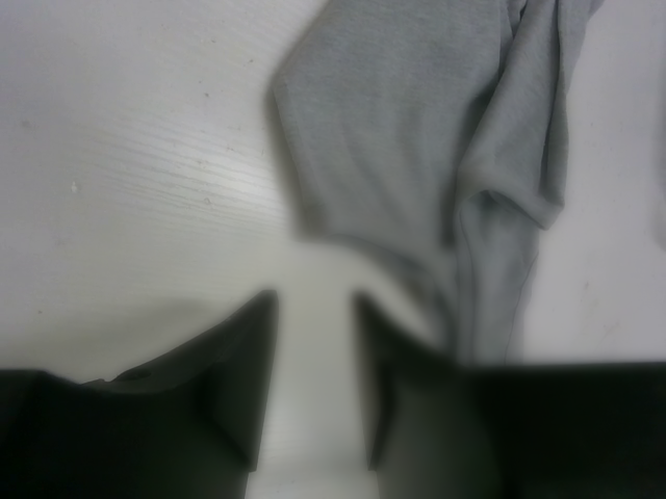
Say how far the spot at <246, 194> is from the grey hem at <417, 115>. 12.5 cm
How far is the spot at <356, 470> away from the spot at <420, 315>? 9.9 cm
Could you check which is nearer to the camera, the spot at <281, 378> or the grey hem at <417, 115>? The spot at <281, 378>
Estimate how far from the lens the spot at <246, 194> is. 18.6 cm
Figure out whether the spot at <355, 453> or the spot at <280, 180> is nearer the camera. The spot at <280, 180>
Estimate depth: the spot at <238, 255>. 18.5 cm
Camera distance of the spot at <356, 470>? 23.3 cm
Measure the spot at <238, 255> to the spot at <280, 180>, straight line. 4.2 cm
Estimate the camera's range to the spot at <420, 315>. 25.8 cm
